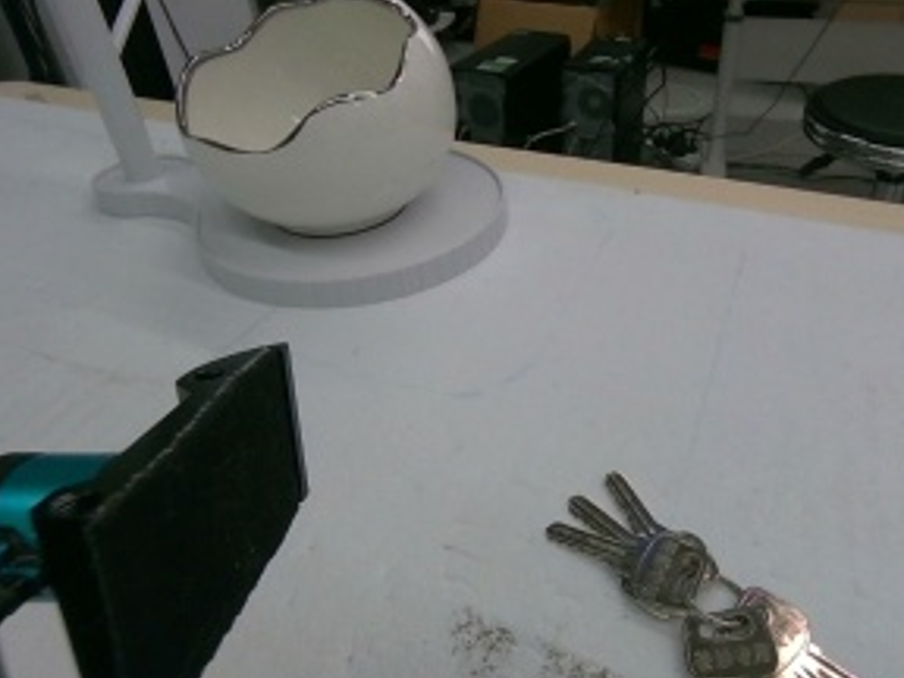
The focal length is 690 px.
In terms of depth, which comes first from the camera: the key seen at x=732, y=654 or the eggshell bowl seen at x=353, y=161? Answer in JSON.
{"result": "key"}

